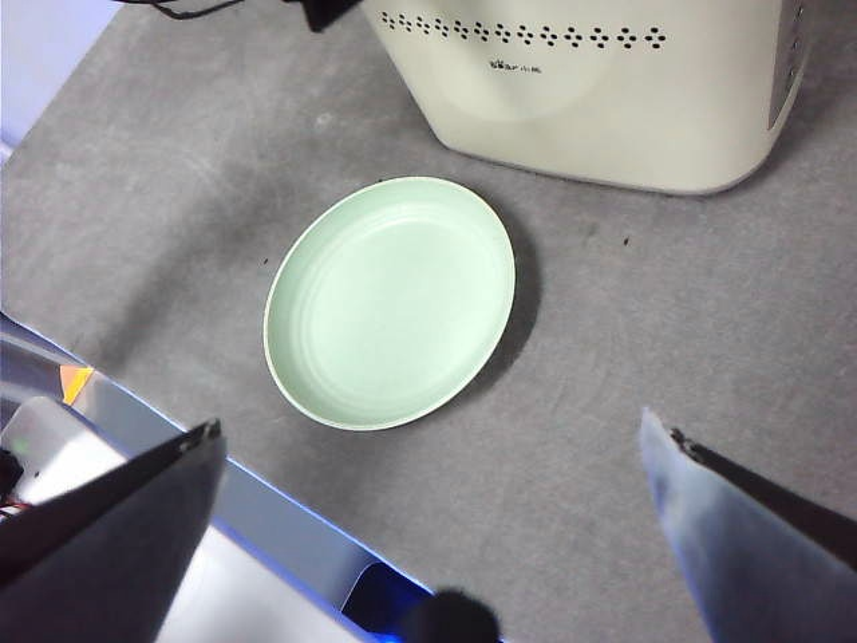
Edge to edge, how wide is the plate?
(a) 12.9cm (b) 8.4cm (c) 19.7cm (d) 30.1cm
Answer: c
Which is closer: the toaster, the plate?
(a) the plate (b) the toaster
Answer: b
